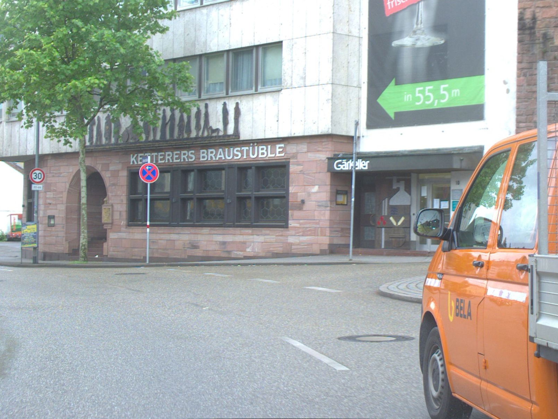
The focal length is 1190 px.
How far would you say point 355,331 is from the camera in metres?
15.0

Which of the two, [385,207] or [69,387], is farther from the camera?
[385,207]

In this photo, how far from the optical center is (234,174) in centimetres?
4214

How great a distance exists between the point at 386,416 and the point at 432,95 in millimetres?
28144

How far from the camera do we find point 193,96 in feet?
145

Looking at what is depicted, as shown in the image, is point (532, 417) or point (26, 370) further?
point (26, 370)

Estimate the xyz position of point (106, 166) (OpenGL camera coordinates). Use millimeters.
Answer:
(-6955, 1734, -48035)

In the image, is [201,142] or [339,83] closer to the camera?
[339,83]

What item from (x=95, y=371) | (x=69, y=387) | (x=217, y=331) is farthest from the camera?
(x=217, y=331)

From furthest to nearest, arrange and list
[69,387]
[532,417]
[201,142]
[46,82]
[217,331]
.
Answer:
[201,142]
[46,82]
[217,331]
[69,387]
[532,417]

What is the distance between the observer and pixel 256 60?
41194mm

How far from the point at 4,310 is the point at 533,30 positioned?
1924 cm

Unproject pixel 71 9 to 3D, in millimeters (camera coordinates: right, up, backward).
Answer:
(-6682, 6386, -38495)

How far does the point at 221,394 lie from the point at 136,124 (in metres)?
36.6

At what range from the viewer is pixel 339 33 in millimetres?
37596

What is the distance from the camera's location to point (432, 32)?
36.4m

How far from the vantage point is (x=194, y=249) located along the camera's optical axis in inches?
1716

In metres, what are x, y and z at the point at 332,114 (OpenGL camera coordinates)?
(1.68, 2.97, -37.80)

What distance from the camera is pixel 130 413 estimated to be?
918 cm

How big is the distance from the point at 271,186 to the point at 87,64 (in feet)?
24.6

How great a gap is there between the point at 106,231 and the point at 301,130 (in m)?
14.3

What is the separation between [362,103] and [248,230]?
6407mm

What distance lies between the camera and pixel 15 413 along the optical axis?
903 centimetres
